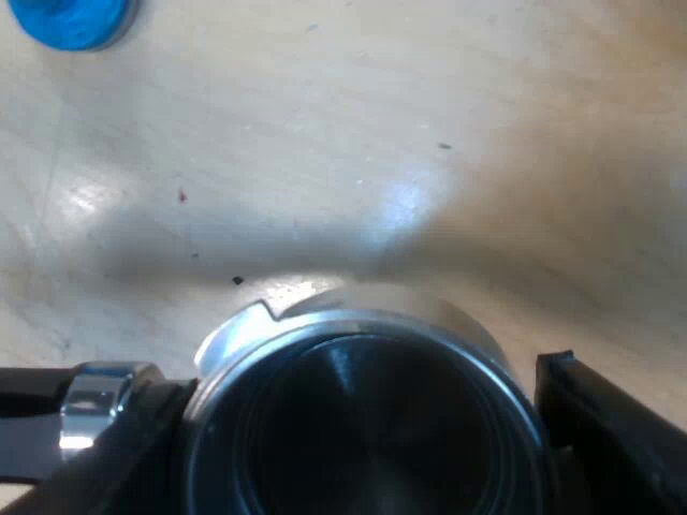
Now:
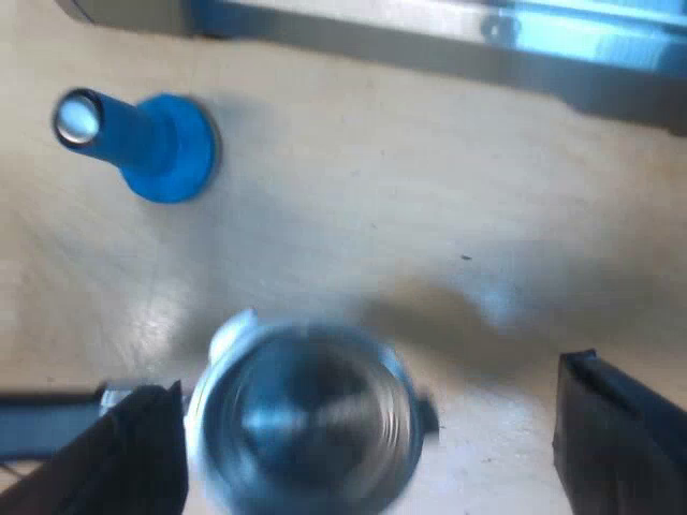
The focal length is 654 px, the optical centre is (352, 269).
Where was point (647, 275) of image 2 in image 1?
[652, 179]
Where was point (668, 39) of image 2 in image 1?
out of view
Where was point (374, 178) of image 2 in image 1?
[336, 36]
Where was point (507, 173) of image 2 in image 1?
[502, 41]
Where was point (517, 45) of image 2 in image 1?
out of view
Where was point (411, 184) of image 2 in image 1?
[383, 47]
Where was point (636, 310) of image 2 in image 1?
[633, 219]
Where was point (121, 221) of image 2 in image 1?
[13, 70]
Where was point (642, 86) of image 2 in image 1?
out of view
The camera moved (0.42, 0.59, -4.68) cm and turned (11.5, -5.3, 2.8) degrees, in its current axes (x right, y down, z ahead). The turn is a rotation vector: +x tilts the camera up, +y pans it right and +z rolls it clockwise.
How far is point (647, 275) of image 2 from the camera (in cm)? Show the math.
In image 1: (652, 179)
Lens distortion: small
With the camera's turn undone = (652, 179) rotated by (-11.5, 5.3, -2.8) degrees = (724, 293)
Shift in x = 724 - 647 = 77 px
Pixels from centre = 724 - 352 = 372 px
Depth = (focal length × move right - pixels from centre × move ahead) / shift = (654 × 0.42 - 372 × (-4.68)) / 77 = (274.68 - (-1740.96)) / 77 = 2015.64 / 77 = 26.2 cm
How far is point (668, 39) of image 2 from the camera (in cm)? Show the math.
In image 1: out of view, so can't triangulate
Depth ≈ 20.5 cm
